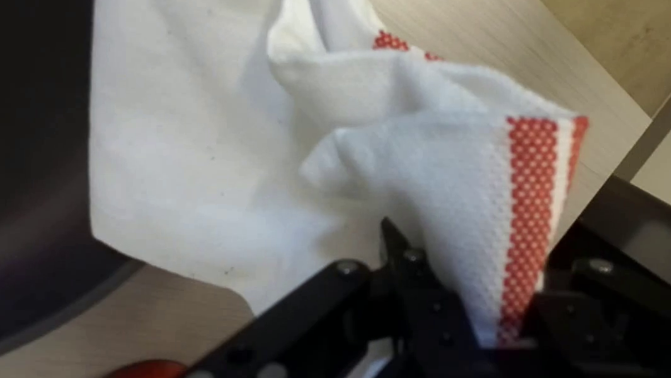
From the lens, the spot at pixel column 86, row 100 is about 227 millimetres away.
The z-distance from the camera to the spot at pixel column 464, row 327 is 92 millimetres.
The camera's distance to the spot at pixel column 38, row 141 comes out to 228 millimetres.
